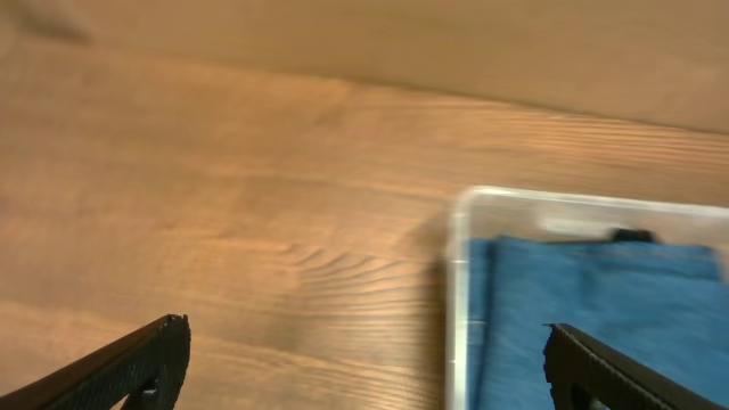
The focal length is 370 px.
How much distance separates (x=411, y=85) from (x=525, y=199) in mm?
268

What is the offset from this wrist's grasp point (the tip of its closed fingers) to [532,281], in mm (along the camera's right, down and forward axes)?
(143, 31, 222)

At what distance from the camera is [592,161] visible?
0.51 meters

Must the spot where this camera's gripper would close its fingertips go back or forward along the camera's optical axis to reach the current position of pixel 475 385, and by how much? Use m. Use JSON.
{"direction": "forward", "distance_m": 0.206}

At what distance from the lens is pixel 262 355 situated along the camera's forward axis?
411 mm

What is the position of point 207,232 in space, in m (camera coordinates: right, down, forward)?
(-0.196, 0.033, 0.456)

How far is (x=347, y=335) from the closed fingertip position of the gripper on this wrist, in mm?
346

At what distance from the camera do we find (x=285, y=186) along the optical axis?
1.577ft

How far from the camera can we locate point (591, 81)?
0.47m

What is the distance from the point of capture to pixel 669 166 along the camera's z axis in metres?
0.51

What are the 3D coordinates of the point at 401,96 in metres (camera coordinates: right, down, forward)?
(0.050, -0.159, 0.534)

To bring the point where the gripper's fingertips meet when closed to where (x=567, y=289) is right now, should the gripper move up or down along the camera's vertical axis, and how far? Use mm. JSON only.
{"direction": "down", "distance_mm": 38}

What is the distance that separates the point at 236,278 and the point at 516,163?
392 mm

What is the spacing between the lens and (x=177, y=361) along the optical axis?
9.1 centimetres

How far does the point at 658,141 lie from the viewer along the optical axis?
0.52 m

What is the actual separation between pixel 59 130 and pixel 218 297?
0.33m

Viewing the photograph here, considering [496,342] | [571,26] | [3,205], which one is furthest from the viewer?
[3,205]

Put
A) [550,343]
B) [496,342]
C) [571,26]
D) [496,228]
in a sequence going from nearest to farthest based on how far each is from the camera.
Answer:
[550,343] < [496,342] < [496,228] < [571,26]

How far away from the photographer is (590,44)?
0.42m

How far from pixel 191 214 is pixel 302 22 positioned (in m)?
0.28

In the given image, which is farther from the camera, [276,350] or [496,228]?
[276,350]

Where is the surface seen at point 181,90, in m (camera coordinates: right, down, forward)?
(-0.264, -0.165, 0.525)

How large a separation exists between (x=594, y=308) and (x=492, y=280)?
0.282ft

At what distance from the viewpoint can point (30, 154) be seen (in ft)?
1.58

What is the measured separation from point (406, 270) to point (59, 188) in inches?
17.81

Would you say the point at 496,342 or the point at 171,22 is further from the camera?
the point at 171,22

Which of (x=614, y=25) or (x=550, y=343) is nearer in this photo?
(x=550, y=343)
